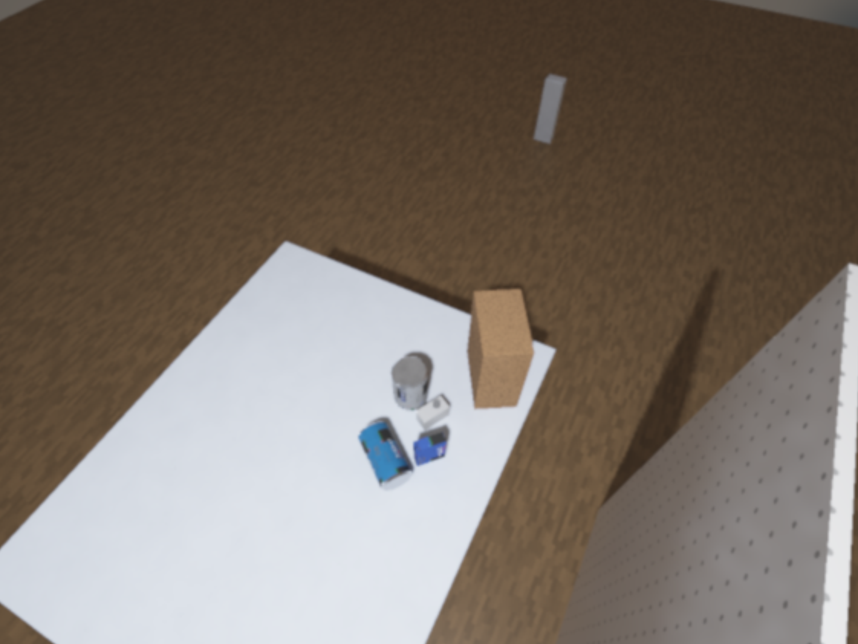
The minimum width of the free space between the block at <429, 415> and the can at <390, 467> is 6cm.
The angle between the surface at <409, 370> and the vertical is 90 deg.
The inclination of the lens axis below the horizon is 54 deg.
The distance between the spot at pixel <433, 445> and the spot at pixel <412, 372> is 15cm.
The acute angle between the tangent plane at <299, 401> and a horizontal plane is 0 deg.
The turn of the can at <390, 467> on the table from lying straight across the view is 63 deg.
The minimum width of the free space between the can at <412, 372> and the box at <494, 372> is 10cm.
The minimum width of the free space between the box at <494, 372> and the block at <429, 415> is 6cm.
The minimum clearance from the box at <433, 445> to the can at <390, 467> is 2cm.
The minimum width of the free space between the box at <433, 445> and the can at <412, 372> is 10cm.
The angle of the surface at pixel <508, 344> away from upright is 90 deg.
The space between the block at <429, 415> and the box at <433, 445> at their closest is 5cm.
